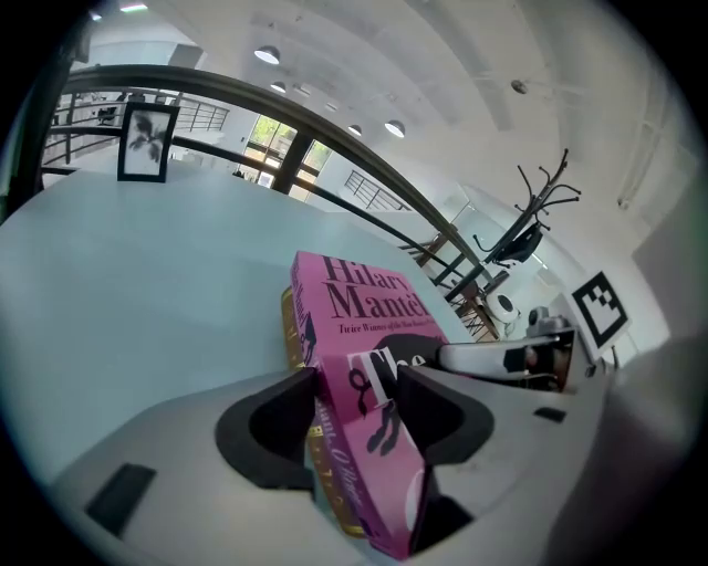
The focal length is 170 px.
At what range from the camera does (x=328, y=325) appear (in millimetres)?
126

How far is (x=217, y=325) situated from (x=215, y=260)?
0.316ft

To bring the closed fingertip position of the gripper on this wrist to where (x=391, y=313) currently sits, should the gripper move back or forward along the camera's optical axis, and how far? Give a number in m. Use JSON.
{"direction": "forward", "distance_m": 0.053}

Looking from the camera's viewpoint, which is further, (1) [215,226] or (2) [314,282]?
(1) [215,226]

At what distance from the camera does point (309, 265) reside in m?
0.153

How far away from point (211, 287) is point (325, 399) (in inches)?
6.58

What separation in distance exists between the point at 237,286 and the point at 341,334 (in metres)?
0.143

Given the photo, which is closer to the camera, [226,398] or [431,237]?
[226,398]

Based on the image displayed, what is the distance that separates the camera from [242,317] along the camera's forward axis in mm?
154

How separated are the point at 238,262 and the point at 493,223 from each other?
5.346 m

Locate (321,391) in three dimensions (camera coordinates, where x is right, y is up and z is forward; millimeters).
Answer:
(-24, -77, 104)

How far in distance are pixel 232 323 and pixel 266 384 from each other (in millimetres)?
107

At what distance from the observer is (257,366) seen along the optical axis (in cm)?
12.9

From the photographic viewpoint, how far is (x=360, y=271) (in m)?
0.186

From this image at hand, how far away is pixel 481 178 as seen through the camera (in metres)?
2.553

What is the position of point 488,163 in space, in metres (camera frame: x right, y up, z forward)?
(2.688, 2.453, 2.391)

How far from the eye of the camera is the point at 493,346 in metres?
0.105

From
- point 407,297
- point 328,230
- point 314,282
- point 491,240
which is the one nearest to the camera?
point 314,282

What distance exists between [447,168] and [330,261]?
446.6cm

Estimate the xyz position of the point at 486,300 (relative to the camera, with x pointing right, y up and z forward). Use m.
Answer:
(1.122, -0.145, 1.218)

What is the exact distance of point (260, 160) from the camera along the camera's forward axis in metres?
0.462

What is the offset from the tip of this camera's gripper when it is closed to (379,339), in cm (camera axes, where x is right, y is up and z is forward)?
(1.2, 0.5, 2.6)

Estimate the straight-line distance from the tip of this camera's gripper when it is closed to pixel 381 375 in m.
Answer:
0.024

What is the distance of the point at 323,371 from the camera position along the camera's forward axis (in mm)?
106

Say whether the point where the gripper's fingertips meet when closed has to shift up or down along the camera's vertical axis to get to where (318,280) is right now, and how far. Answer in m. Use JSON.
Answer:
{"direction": "up", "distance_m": 0.056}

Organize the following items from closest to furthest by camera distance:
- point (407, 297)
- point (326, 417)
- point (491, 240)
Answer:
point (326, 417)
point (407, 297)
point (491, 240)

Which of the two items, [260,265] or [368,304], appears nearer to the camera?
[368,304]
